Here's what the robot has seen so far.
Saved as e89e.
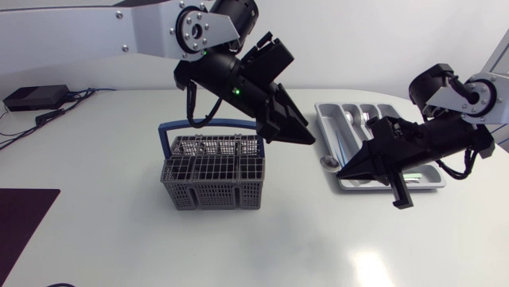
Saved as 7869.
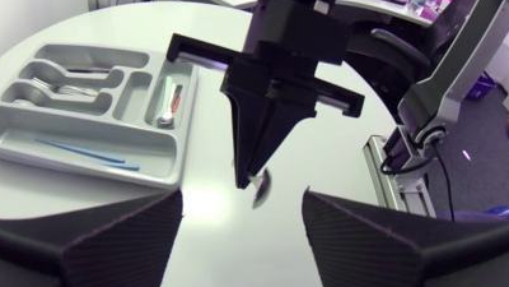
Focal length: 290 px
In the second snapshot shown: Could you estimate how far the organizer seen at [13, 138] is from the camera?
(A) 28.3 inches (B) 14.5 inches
(B)
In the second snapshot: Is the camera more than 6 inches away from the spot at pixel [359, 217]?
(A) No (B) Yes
(A)
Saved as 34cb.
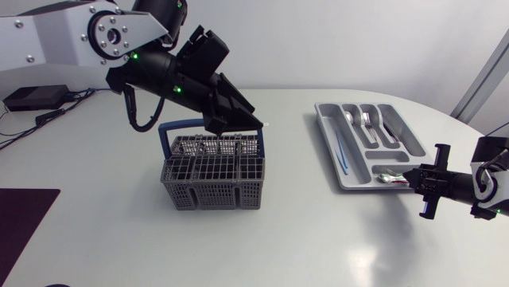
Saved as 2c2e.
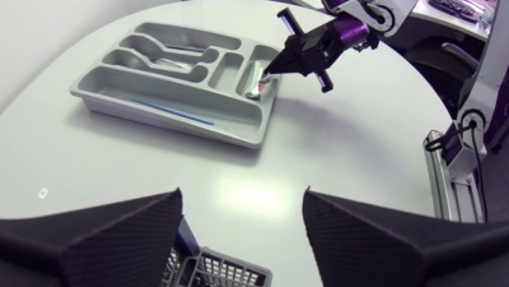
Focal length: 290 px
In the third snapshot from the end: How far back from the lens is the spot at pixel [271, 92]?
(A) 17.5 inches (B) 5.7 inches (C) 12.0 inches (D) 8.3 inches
(D)
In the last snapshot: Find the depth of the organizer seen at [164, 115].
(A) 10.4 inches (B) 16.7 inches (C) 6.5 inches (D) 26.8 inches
(B)
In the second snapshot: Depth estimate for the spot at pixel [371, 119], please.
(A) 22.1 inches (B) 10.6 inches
(A)
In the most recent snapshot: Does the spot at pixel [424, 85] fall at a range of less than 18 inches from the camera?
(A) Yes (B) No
(B)
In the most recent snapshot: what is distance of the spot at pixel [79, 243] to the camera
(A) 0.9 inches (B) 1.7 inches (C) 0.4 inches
(B)
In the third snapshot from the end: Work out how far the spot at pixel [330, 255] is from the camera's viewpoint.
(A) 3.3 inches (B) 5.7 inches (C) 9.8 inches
(A)
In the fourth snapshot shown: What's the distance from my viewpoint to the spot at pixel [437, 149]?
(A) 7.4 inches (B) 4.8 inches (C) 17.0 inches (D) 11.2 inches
(C)
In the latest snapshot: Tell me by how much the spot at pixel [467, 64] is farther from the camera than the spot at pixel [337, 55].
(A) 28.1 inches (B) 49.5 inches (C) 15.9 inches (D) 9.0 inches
(C)
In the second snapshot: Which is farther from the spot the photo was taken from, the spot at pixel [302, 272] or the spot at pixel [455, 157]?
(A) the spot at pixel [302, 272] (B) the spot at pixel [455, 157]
(B)
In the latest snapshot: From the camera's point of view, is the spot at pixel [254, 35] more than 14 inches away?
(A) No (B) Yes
(B)
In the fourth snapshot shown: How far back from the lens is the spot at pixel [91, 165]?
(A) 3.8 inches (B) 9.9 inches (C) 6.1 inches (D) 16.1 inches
(D)
